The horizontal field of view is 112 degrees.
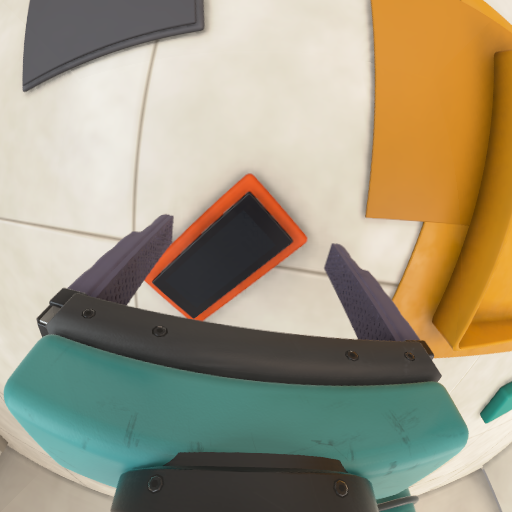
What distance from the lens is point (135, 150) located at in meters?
0.215

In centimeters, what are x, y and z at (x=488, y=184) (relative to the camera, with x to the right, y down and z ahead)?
(26.2, -8.1, 20.4)

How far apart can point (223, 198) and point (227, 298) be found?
0.105 metres

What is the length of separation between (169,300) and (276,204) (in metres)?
0.153

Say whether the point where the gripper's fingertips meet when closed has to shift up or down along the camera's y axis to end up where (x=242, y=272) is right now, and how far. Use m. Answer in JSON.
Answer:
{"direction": "down", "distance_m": 0.027}

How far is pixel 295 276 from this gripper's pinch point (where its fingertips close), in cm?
8.4

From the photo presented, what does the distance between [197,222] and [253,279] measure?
7.9cm

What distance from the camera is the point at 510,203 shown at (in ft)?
0.569

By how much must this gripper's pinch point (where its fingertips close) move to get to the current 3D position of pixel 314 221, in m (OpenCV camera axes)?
(0.060, -0.022, 0.038)

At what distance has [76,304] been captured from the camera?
0.069 m

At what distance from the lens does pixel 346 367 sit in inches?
2.71

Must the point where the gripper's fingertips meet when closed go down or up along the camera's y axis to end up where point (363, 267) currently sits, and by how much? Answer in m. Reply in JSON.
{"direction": "down", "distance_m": 0.023}

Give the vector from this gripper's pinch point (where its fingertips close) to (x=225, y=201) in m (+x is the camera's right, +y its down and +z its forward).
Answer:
(-0.023, -0.038, 0.020)

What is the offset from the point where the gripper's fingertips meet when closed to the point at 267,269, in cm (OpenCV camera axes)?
(1.5, 2.4, 4.8)

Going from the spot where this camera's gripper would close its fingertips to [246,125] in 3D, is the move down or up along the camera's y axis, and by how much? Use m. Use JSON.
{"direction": "up", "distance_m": 0.103}

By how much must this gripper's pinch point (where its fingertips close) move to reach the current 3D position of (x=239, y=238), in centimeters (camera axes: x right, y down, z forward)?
(-1.1, -0.5, 2.8)

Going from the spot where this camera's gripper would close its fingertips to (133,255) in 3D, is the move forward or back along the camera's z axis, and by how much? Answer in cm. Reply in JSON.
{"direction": "back", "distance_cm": 8.0}

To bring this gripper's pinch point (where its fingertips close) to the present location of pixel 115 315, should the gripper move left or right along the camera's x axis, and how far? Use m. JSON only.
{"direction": "left", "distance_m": 0.039}

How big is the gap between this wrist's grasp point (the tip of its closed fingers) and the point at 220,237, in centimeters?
4.0

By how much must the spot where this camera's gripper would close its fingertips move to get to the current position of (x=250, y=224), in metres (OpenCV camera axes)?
(-0.001, -0.017, 0.022)
